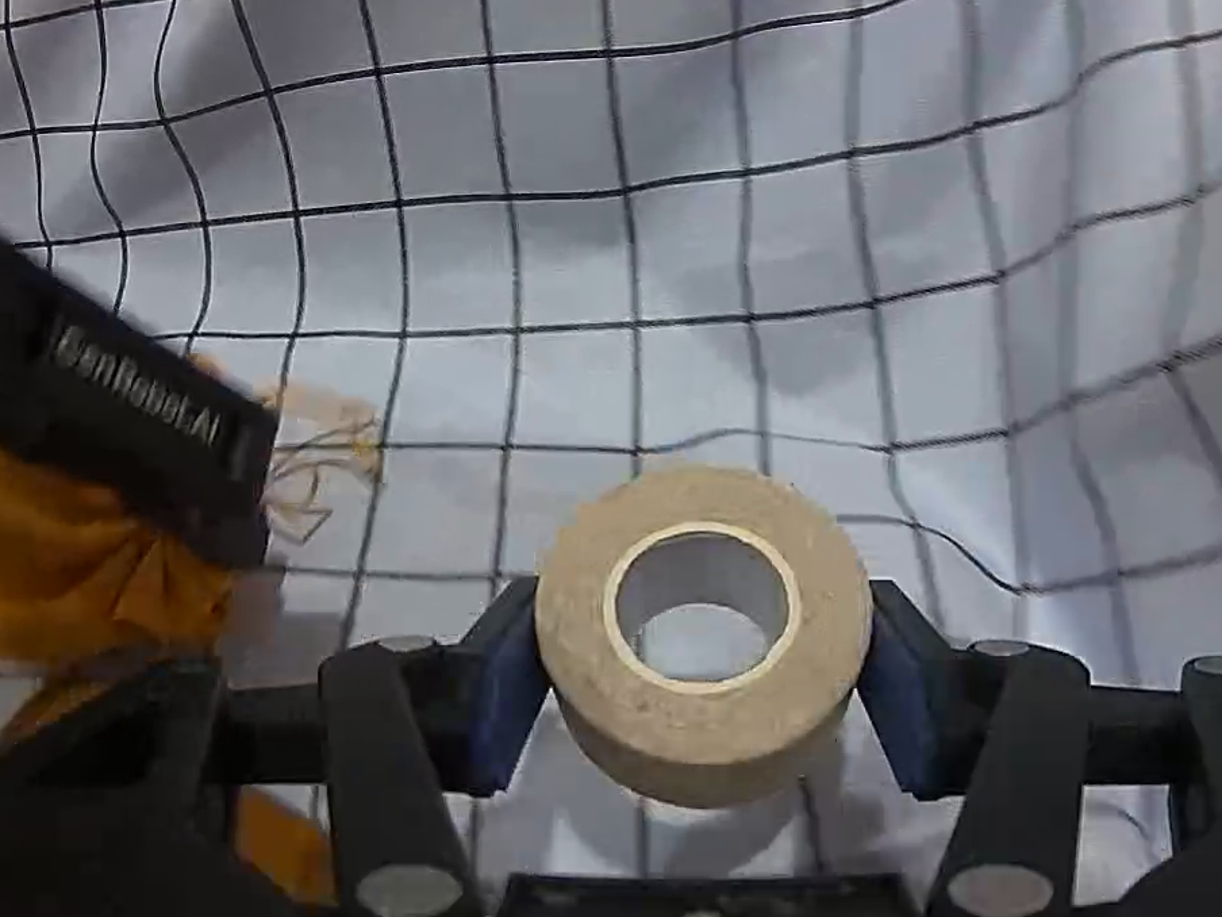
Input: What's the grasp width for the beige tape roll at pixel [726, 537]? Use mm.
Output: 40 mm.
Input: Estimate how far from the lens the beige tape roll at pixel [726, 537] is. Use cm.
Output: 12.9 cm.
